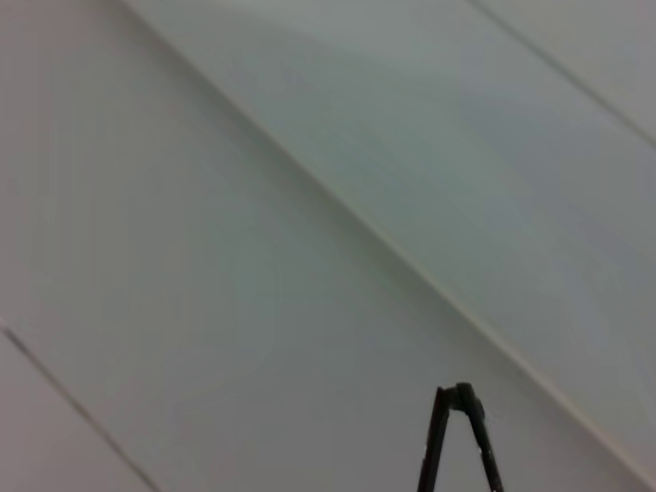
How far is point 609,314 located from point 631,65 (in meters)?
0.257

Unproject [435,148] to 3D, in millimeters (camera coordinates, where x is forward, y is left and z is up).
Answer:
(630, -95, 85)

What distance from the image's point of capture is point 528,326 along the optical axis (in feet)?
2.413

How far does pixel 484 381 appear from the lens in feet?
2.574

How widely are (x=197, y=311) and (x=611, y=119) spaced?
1.476 feet

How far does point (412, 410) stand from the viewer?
76.1 cm

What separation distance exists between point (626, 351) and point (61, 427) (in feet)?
1.758

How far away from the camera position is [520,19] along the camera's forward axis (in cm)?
47.8

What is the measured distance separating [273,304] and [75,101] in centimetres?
30.9

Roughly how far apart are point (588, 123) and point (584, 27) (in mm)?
72

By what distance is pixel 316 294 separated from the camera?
78.0 cm

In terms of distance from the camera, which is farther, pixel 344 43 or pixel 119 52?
pixel 119 52

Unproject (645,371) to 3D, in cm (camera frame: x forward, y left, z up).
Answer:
(65.7, -29.1, -11.5)

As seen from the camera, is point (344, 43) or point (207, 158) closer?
point (344, 43)

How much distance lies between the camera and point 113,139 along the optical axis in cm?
79.2

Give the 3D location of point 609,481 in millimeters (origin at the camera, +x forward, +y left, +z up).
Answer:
(776, -304, -256)

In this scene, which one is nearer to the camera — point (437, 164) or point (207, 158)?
point (437, 164)

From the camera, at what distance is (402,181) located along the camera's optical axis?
0.699m

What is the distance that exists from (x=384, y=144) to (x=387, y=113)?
4.0cm

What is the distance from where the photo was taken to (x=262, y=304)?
0.767 metres

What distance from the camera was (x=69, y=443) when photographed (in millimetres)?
694
